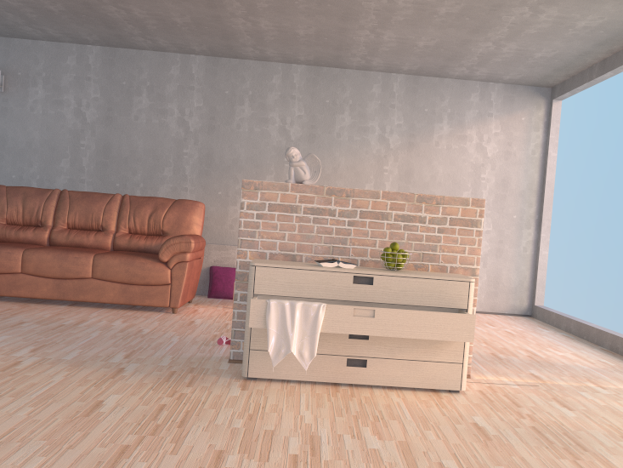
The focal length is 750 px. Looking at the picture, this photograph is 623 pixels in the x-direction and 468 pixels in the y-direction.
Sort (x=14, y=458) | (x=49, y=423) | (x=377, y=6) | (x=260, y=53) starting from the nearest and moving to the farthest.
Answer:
(x=14, y=458), (x=49, y=423), (x=377, y=6), (x=260, y=53)

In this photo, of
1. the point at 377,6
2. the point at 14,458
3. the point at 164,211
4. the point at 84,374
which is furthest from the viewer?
the point at 164,211

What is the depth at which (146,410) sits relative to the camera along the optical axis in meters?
3.20

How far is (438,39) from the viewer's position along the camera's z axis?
21.0 ft

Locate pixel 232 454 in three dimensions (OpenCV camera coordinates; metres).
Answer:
(-0.28, 0.78, 2.68)

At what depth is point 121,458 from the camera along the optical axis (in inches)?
101

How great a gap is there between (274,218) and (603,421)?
6.78ft

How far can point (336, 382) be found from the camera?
3908mm

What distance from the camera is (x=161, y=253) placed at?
6247 millimetres

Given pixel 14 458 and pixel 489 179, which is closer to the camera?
pixel 14 458

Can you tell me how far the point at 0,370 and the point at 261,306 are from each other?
4.33 feet

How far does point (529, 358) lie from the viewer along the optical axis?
17.2 ft

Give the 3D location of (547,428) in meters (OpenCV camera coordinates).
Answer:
(1.07, 0.88, 3.32)

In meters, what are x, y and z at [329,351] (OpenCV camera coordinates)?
(0.09, 0.61, 3.90)

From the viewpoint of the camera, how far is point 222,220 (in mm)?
8000

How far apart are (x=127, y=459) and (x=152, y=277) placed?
12.4 feet

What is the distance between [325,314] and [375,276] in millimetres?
380

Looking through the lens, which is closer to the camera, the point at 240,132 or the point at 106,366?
the point at 106,366

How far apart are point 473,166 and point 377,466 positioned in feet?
19.0

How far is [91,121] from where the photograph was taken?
26.2ft

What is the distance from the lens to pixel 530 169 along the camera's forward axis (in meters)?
8.01

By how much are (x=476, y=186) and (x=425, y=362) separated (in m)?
4.42

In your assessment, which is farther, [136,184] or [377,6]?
[136,184]
